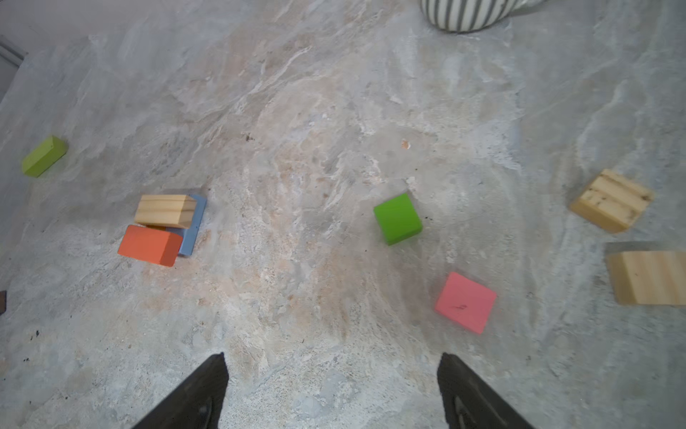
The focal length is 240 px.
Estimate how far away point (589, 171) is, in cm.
18.2
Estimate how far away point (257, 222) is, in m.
0.246
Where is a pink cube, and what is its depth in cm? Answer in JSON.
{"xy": [465, 302], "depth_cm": 16.6}
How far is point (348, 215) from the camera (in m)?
0.222
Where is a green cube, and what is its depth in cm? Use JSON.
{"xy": [397, 219], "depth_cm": 19.4}
